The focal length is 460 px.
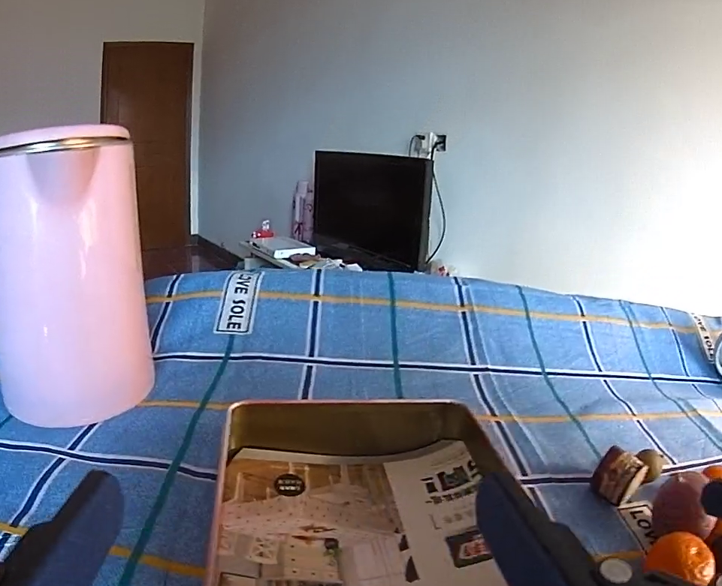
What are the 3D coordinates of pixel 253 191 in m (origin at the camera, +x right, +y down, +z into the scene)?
(-0.768, -0.755, 3.253)

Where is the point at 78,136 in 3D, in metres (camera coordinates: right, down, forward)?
(-0.176, -0.108, 0.244)

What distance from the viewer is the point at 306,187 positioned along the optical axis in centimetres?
250.0

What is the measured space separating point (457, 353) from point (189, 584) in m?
0.328

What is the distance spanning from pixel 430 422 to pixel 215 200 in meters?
3.985

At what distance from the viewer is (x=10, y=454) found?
229mm

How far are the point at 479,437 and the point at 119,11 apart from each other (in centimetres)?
464.0

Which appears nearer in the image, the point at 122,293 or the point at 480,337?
the point at 122,293

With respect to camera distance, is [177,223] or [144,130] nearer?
[144,130]

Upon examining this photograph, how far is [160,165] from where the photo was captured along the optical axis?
399.5cm

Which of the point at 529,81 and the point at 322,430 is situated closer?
the point at 322,430

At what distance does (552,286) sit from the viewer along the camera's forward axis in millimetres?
1486

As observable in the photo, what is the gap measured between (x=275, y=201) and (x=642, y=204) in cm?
231.5

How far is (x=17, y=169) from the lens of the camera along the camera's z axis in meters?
0.225

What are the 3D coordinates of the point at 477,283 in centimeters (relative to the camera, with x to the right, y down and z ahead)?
(13.3, -1.2, 51.5)

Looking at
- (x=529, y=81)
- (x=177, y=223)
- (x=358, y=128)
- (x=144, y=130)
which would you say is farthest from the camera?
(x=177, y=223)

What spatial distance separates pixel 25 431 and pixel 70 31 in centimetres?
437.6

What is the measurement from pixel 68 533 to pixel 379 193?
6.185 feet

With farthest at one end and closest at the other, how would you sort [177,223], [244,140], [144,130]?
[177,223]
[144,130]
[244,140]

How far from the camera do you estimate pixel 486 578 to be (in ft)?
0.637

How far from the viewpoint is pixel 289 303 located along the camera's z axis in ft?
1.499

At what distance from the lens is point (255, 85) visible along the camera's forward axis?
10.023ft

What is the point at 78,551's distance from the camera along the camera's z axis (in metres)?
0.070
